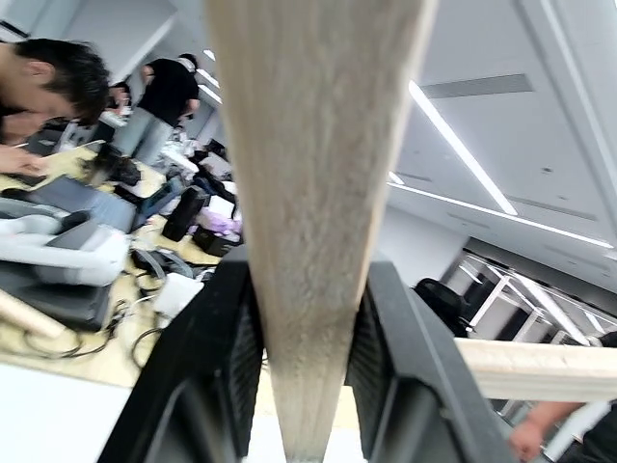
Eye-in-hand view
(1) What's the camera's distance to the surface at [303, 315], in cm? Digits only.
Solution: 6.5
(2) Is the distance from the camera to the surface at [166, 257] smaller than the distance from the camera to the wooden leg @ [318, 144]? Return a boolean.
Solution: False
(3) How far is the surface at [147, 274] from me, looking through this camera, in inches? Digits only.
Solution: 29.8
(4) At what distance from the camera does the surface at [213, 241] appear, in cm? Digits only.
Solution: 117.1
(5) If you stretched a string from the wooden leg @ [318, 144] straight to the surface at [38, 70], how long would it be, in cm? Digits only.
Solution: 104.8
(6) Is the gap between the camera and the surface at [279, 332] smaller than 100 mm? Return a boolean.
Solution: True
